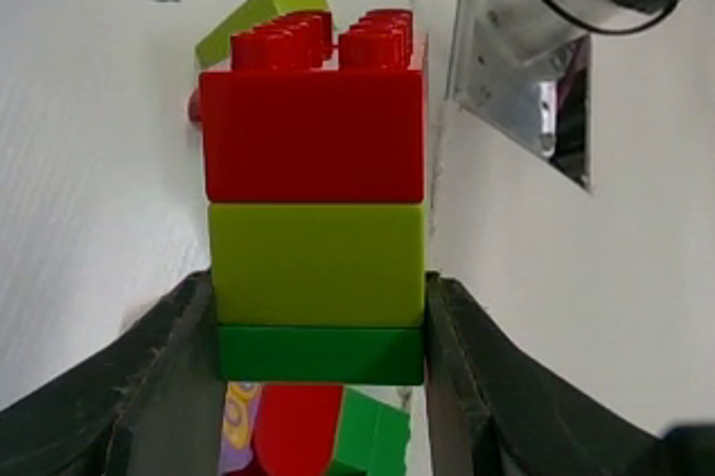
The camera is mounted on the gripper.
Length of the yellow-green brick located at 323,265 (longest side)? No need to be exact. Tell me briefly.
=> Physically, the yellow-green brick located at 323,265 is about 3 cm in length.
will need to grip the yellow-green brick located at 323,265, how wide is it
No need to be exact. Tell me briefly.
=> The yellow-green brick located at 323,265 is approximately 2 cm in width.
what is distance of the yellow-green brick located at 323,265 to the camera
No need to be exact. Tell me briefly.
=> The yellow-green brick located at 323,265 appears at a camera distance of 13 cm.
